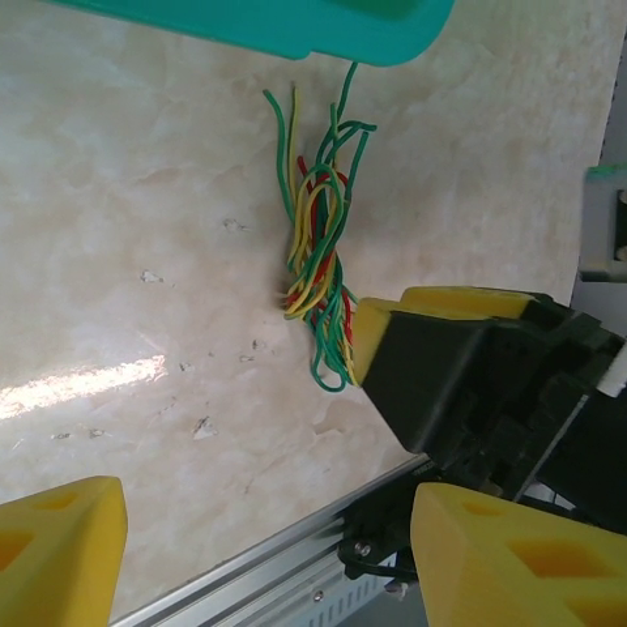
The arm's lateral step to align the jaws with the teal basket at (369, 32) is 2.9 cm to the right.
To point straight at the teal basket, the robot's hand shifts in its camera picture up.
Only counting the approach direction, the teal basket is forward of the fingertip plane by 10.5 cm.
